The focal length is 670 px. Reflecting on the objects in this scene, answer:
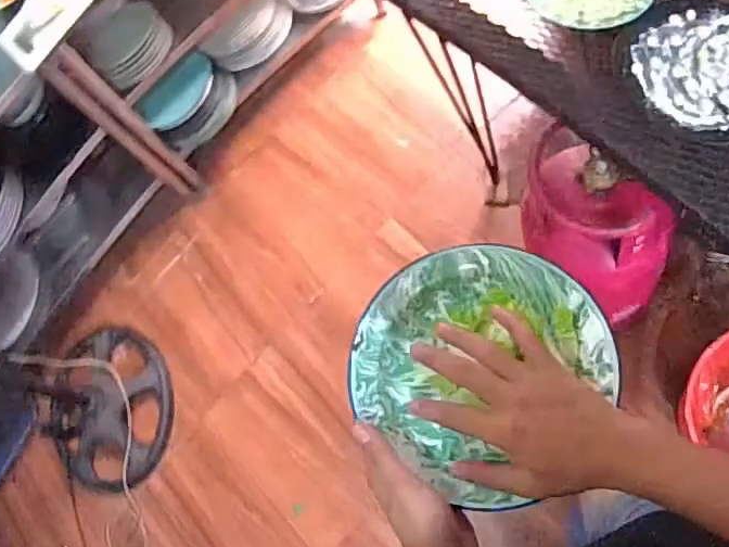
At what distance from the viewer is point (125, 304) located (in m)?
1.955

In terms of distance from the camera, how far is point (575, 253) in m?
1.129

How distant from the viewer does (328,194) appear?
74.06 inches

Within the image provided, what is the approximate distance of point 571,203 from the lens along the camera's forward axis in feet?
3.651

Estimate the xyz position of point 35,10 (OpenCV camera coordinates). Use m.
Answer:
(-0.844, -0.627, 1.414)

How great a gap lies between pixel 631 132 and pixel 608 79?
9.5cm

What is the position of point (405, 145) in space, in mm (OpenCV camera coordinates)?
(106, -344, 1784)

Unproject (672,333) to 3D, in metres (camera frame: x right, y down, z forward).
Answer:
(0.728, 0.144, 1.465)

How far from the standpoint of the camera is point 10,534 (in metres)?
1.818

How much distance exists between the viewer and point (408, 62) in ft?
6.239

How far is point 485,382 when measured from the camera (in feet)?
1.542

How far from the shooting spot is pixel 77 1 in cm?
134.3

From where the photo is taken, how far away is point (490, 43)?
0.951 metres
